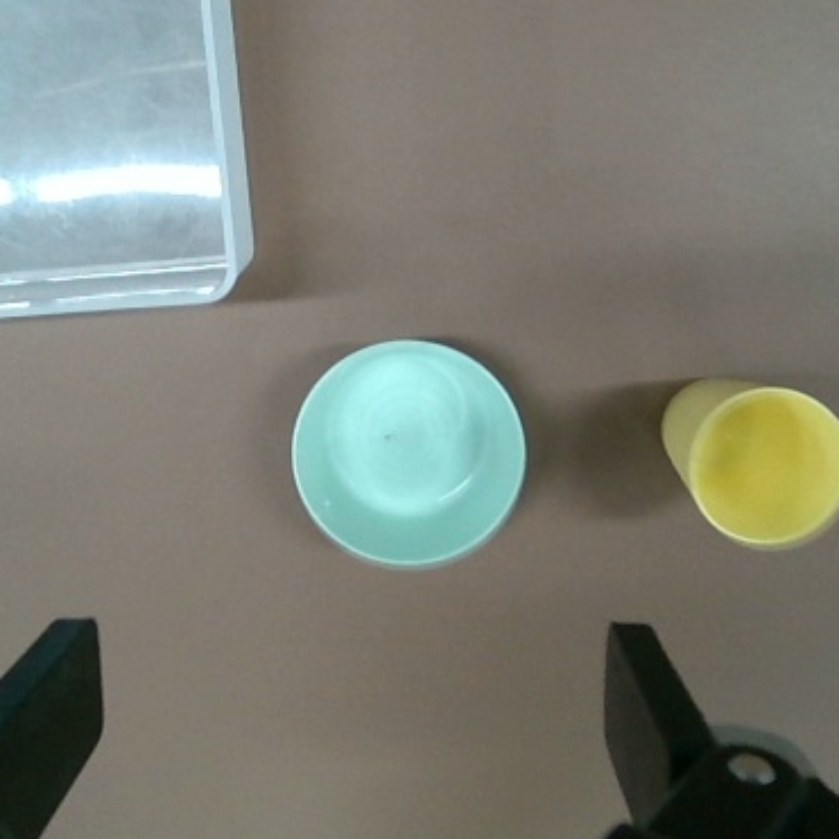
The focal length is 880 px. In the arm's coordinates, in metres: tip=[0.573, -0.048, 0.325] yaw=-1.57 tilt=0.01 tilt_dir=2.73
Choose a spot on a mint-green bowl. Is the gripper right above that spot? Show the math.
Mint-green bowl: pixel (408, 453)
Spot straight below the gripper: (392, 398)
Error right in the picture: about 0.008 m
Error up in the picture: about -0.032 m
Picture right, in the arm's axes = (cos(yaw), sin(yaw)) = (cos(-1.57), sin(-1.57)) = (0.001, -1.000)
Picture up, in the arm's axes = (-sin(yaw), cos(yaw)) = (1.000, 0.001)
Move = error right * picture right + error up * picture up = 0.008 * (0.001, -1.000) + (-0.032) * (1.000, 0.001) = (-0.032, -0.008) m
Target = tip + move = (0.573, -0.048) + (-0.032, -0.008) = (0.541, -0.056) m
Distance to move = sqrt((-0.032)^2 + (-0.008)^2) = 0.033 m
Lined up (within 0.02 m)? 0.033 >= 0.02, so no
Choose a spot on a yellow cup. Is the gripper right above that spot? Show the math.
Yellow cup: pixel (765, 460)
Spot straight below the gripper: (392, 398)
Error right in the picture: about 0.198 m
Error up in the picture: about -0.033 m
Picture right, in the arm's axes = (cos(yaw), sin(yaw)) = (cos(-1.57), sin(-1.57)) = (0.001, -1.000)
Picture up, in the arm's axes = (-sin(yaw), cos(yaw)) = (1.000, 0.001)
Move = error right * picture right + error up * picture up = 0.198 * (0.001, -1.000) + (-0.033) * (1.000, 0.001) = (-0.033, -0.198) m
Target = tip + move = (0.573, -0.048) + (-0.033, -0.198) = (0.540, -0.246) m
Distance to move = sqrt((-0.033)^2 + (-0.198)^2) = 0.201 m
Lined up (within 0.02 m)? 0.201 >= 0.02, so no
